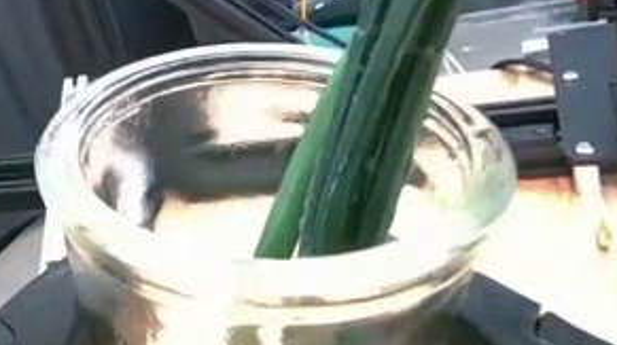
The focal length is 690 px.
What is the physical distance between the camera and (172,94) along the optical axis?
0.097m

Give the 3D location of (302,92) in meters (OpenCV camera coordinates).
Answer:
(-0.001, -0.012, 0.103)

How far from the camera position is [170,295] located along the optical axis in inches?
2.54

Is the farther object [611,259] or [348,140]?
[611,259]

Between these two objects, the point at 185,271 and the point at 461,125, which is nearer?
the point at 185,271

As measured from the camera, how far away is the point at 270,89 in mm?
103

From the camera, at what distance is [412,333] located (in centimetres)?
7.2

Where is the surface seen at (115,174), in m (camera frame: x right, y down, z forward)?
(-0.027, 0.000, 0.093)

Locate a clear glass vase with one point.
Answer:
(268, 219)

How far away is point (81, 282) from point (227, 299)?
0.017 metres

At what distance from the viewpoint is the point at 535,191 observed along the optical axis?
39.8 cm

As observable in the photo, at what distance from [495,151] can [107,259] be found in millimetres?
43

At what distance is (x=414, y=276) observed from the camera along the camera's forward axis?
6.6 centimetres

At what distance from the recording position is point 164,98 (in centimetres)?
9.6

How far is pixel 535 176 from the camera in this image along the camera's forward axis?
410 mm

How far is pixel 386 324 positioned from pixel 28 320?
3.7 cm
